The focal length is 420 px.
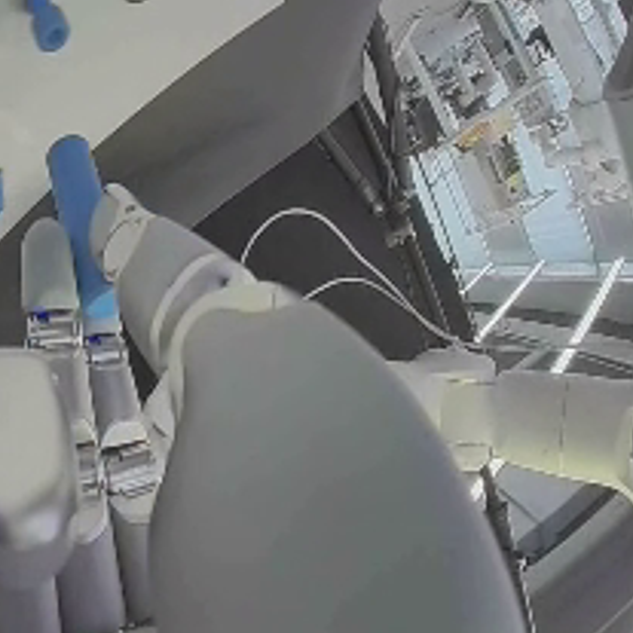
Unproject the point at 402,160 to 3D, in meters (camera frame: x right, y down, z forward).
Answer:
(0.153, -0.214, 0.707)

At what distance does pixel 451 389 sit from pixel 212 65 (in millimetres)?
351

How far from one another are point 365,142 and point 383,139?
3.7 centimetres

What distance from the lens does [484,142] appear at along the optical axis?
9.956 ft

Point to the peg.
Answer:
(74, 209)

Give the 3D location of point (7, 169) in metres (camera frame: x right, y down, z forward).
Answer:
(-0.168, -0.073, 0.184)

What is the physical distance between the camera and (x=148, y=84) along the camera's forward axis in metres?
0.232

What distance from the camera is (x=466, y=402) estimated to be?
1.475 feet

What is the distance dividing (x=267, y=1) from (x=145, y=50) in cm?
9.2

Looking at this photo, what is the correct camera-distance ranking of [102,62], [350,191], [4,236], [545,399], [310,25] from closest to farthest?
[102,62] < [4,236] < [310,25] < [545,399] < [350,191]

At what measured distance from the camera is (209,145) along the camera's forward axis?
40.7 centimetres

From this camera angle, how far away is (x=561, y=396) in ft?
1.304

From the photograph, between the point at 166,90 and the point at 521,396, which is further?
the point at 521,396

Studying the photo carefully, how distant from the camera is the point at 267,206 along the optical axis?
73.1 centimetres

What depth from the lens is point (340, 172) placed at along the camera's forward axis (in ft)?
2.433

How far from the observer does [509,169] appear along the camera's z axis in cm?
311.2

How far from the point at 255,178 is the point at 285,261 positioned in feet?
0.426

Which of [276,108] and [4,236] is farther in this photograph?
[276,108]
